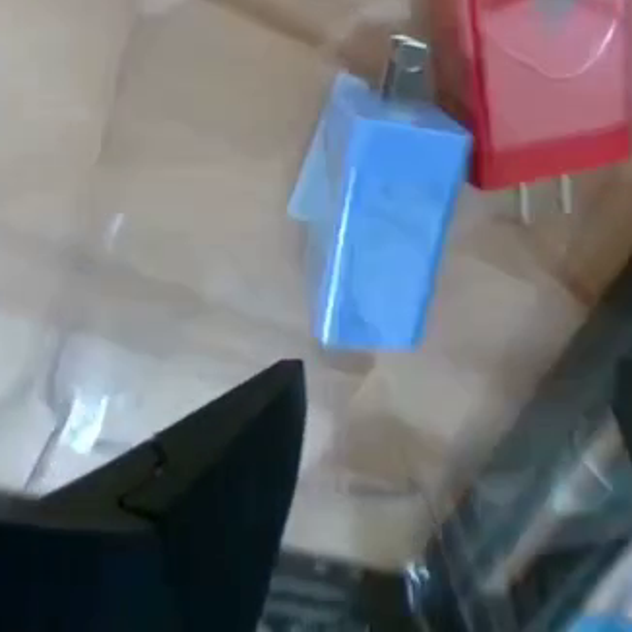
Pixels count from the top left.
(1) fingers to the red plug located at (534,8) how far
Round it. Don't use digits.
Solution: ten centimetres
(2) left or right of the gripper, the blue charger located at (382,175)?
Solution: left
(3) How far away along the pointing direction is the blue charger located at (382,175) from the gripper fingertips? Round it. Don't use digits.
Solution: four centimetres
